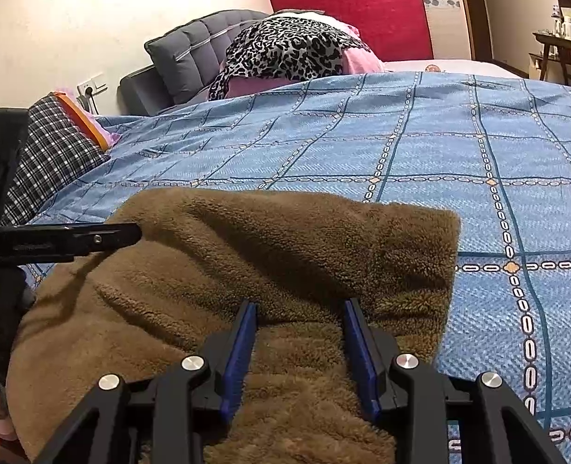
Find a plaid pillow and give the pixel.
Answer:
[52, 142]

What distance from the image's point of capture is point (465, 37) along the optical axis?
2.447m

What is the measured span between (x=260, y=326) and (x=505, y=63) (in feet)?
18.704

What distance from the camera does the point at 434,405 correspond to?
0.053m

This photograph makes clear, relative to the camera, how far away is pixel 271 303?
0.417 feet

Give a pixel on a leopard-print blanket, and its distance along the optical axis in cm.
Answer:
(286, 46), 96.8 cm

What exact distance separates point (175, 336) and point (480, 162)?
342 mm

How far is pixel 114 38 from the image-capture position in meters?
1.094

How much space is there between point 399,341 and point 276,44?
121.1cm

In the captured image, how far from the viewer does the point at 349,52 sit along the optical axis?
928mm

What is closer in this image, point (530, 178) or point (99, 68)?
point (530, 178)

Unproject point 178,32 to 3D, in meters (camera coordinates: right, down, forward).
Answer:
(-0.611, -1.120, 1.244)

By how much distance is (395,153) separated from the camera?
0.337 meters

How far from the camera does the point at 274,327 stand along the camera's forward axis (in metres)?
0.122

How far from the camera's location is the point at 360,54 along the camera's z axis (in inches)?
38.31

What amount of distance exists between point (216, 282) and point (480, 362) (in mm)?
139

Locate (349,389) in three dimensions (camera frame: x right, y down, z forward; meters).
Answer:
(0.021, 0.053, 0.085)

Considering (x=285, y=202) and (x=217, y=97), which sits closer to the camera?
(x=285, y=202)

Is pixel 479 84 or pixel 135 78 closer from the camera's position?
pixel 479 84

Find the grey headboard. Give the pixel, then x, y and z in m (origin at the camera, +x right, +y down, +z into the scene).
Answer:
[192, 49], at (-0.541, -1.048, 1.339)
